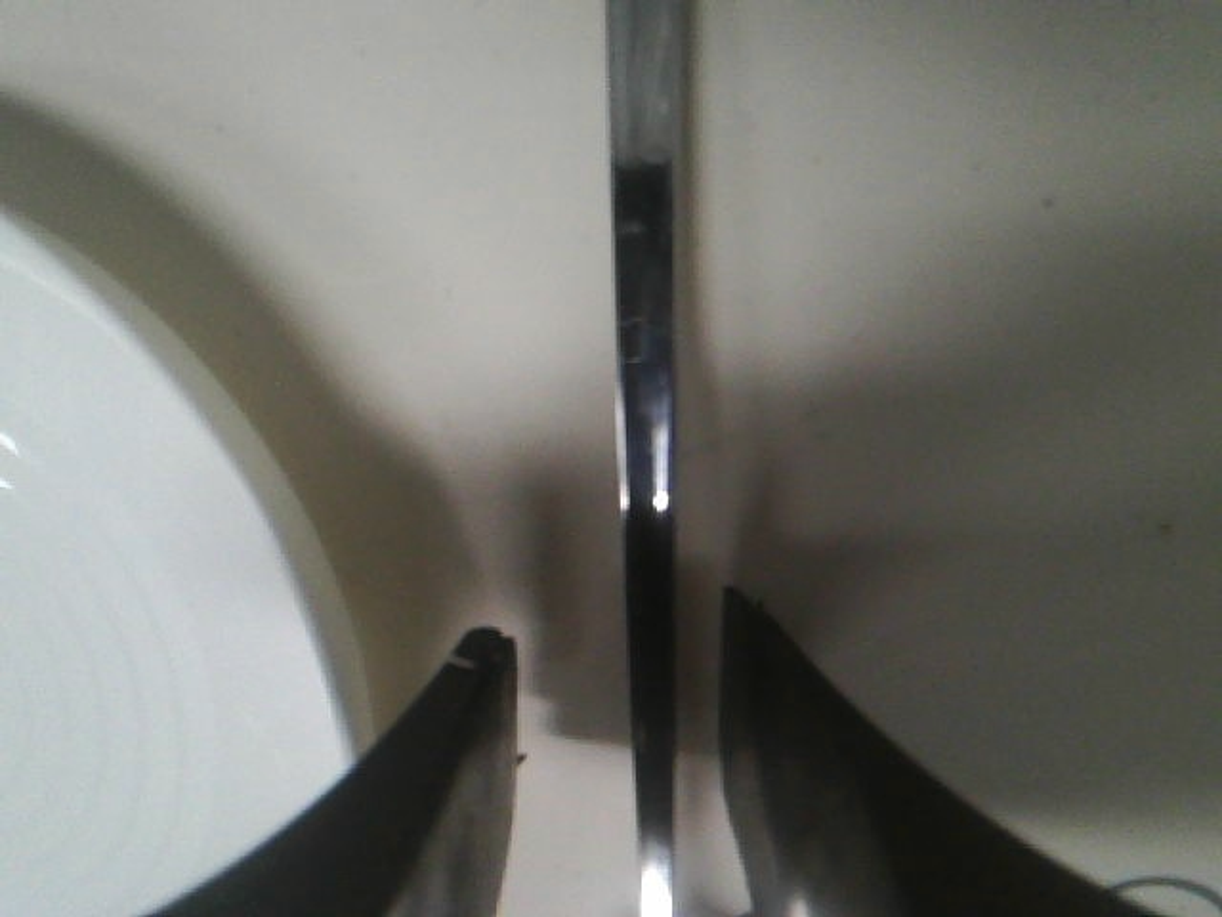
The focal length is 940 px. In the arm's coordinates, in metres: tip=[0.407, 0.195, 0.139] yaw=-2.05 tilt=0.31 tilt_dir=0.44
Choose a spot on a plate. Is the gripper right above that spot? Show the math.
Plate: pixel (176, 644)
Spot straight below the gripper: (652, 652)
Error right in the image ~ -0.074 m
Error up in the image ~ -0.003 m
Image right, in the arm's axes = (cos(yaw), sin(yaw)) = (cos(-2.05), sin(-2.05)) = (-0.461, -0.887)
Image up, in the arm's axes = (-sin(yaw), cos(yaw)) = (0.887, -0.461)
Move = error right * image right + error up * image up = -0.074 * (-0.461, -0.887) + (-0.003) * (0.887, -0.461) = (0.031, 0.067) m
Goal = tip + move = (0.407, 0.195) + (0.031, 0.067) = (0.438, 0.262) m
Length of the move = sqrt(0.031**2 + 0.067**2) = 0.074 m
Lined up (within 0.02 m)? 0.074 >= 0.02, so no
